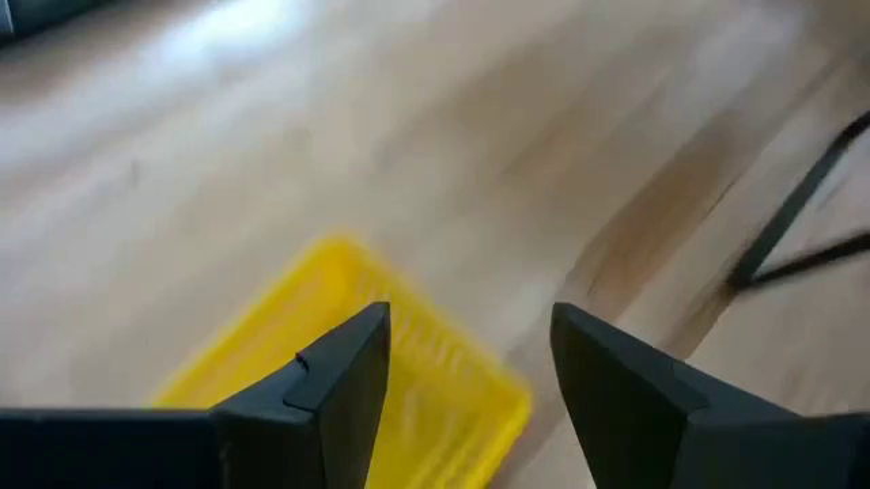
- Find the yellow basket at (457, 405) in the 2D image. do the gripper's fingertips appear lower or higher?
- higher
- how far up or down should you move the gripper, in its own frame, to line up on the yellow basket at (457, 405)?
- down by 10 centimeters
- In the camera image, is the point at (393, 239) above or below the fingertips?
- above
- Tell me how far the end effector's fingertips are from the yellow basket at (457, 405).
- 14 centimeters
